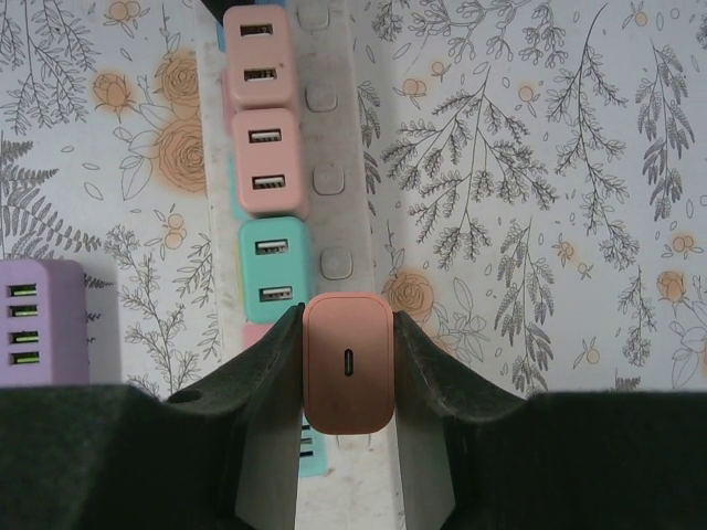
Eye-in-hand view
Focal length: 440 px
From where this photo was taken, how far away is the spot at pixel 329,60?
~0.217 m
please estimate depth for the pink rounded plug at 348,375
~0.127 m
Can you tell how far the spot at pixel 297,55 is from the camera?
~0.215 m
What's the as-the-crow-flies distance from the pink rounded plug at 348,375 to the white power strip at 337,220?
~0.102 m
Say how much deeper the spot at pixel 77,310 sits than the spot at pixel 234,112.
~0.049 m
What is the depth value of the spot at pixel 88,339?
~0.230 m
Estimate how far from the lens the white power strip at 337,220 is.
~0.214 m
